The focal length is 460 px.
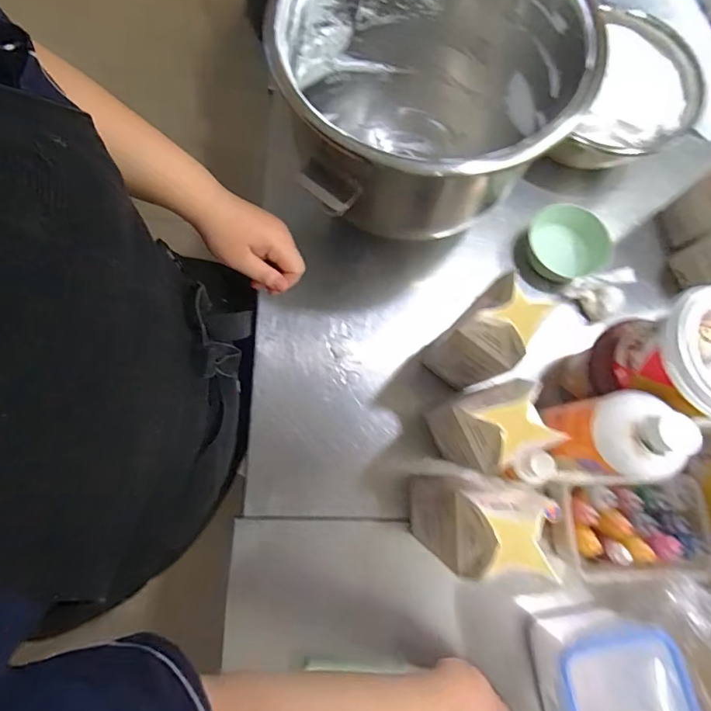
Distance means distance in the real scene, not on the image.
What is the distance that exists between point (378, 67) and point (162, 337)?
1.821 feet

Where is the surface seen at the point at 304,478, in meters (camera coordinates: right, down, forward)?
(-0.070, 0.161, 0.640)

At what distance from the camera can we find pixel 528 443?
1.357 feet

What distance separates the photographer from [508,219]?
0.702 meters

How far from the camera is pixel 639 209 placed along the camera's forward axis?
0.730 meters

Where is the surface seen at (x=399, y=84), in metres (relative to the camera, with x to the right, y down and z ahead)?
(0.068, -0.428, 0.684)

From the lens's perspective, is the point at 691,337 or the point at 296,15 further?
the point at 296,15

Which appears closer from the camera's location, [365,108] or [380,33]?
[380,33]

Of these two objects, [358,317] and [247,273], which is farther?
[358,317]

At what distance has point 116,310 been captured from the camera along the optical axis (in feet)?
0.954

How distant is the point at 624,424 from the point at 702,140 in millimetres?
598

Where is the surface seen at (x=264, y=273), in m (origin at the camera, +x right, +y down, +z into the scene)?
(-0.096, -0.087, 0.472)

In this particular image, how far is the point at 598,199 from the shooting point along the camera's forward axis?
716 mm

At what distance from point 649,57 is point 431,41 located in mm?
334

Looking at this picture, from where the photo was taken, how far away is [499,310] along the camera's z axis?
42.4cm

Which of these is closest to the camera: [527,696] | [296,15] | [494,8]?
[296,15]

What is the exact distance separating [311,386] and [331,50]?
466mm

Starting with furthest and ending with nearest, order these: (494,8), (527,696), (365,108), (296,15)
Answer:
(365,108), (527,696), (494,8), (296,15)

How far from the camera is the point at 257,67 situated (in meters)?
1.486

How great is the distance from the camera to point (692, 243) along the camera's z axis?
667 mm

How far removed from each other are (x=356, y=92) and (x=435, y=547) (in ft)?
2.067

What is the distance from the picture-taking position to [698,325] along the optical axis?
1.420 ft

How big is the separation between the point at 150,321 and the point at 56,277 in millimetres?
107
